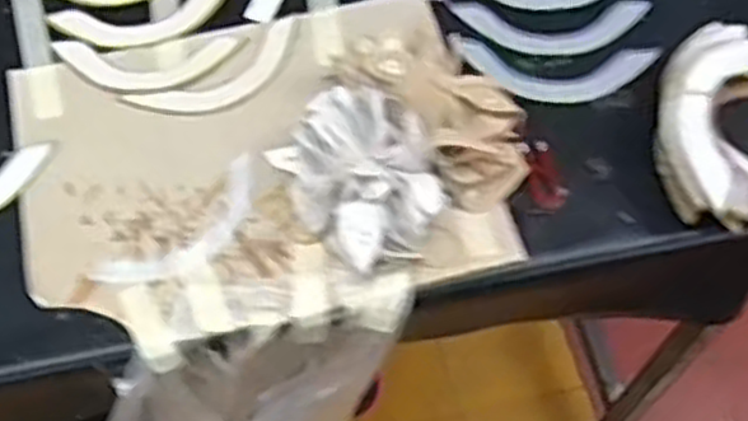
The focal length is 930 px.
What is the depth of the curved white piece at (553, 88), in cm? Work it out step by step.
Edges: (454, 46), (658, 58)
Actual size ≈ 17.7 cm
Size in the image = √((658 − 454)² + (58 − 46)²) = 204 px
Depth = focal length × actual size / size in the image = 930 × 17.7 / 204 = 80.7 cm
